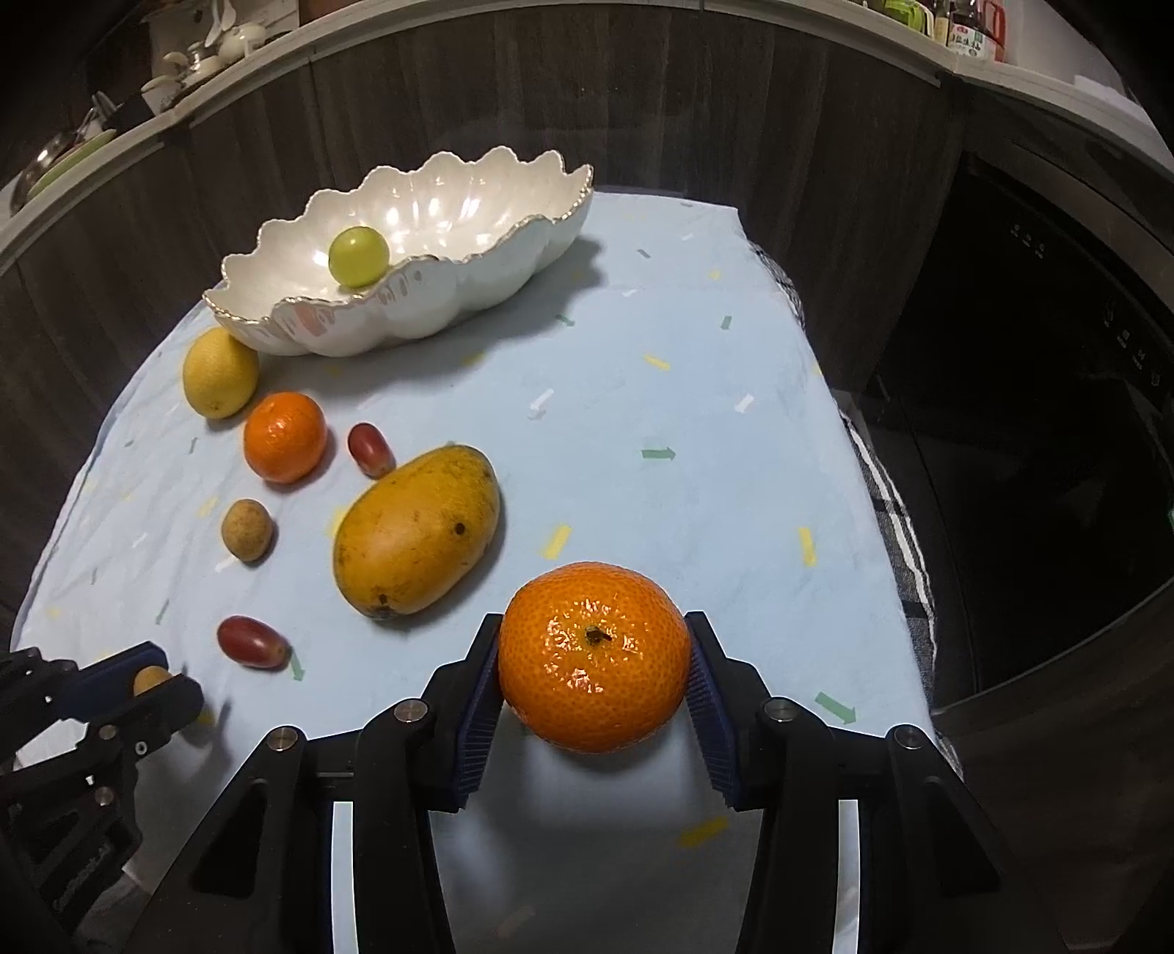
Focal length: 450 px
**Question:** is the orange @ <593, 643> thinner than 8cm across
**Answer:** Yes

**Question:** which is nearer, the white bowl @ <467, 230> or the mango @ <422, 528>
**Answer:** mango

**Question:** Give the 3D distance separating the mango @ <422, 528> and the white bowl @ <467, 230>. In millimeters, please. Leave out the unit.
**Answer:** 309

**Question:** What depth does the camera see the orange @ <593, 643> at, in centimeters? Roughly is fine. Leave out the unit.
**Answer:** 9

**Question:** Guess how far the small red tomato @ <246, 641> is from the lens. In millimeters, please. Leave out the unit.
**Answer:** 127

